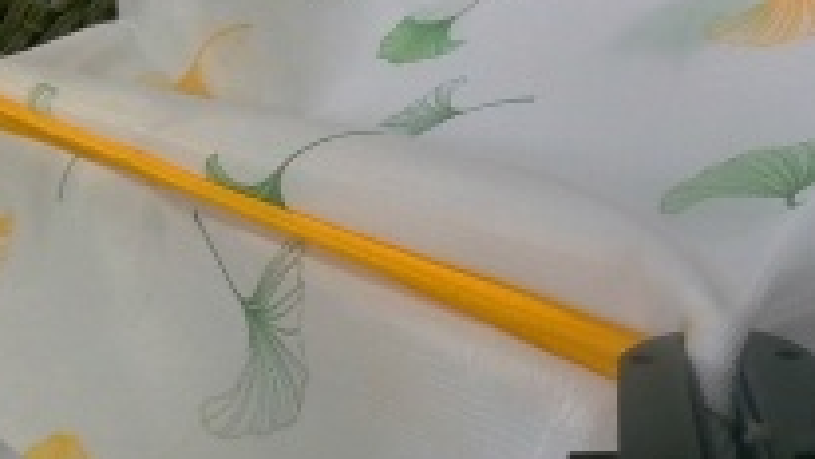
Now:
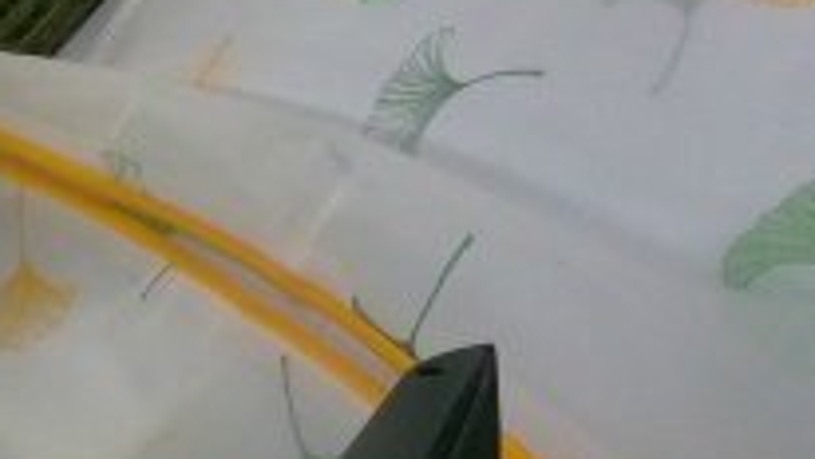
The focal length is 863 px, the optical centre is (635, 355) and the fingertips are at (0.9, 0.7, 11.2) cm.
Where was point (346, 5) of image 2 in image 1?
[378, 67]
